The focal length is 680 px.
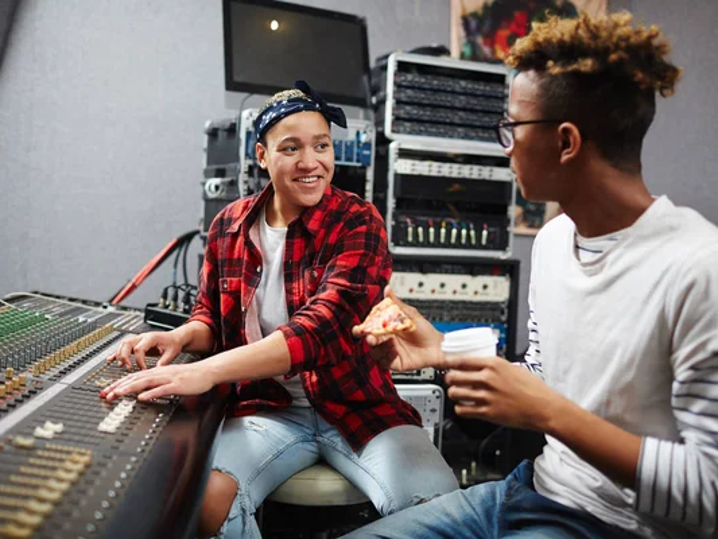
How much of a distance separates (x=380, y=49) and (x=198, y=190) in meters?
1.42

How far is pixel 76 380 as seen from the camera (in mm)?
1319

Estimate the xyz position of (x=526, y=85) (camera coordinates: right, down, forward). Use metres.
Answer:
(0.31, -0.34, 1.27)

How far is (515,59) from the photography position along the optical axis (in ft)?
4.24

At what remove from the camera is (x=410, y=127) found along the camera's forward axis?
3.18 metres

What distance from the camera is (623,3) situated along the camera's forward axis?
4570 millimetres

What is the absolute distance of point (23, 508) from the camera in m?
0.73

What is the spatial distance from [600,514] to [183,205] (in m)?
3.17

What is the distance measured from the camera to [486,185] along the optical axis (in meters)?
3.28

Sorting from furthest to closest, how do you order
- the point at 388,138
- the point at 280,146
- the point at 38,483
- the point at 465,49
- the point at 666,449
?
1. the point at 465,49
2. the point at 388,138
3. the point at 280,146
4. the point at 666,449
5. the point at 38,483

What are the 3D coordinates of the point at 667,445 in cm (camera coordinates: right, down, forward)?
(46, 26, 102)

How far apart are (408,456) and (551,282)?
600 millimetres

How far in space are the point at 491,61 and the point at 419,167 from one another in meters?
1.54

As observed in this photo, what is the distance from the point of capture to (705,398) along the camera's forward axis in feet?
3.30

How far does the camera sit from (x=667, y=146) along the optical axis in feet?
14.6

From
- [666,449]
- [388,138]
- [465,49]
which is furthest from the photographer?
[465,49]

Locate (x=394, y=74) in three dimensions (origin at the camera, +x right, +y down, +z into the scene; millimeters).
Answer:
(161, -898, 3140)

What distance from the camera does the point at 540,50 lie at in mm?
1242

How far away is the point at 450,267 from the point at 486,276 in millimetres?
183

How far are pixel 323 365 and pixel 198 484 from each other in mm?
786

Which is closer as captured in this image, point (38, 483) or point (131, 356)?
point (38, 483)

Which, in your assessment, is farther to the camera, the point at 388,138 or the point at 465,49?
the point at 465,49

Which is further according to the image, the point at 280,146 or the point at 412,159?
the point at 412,159
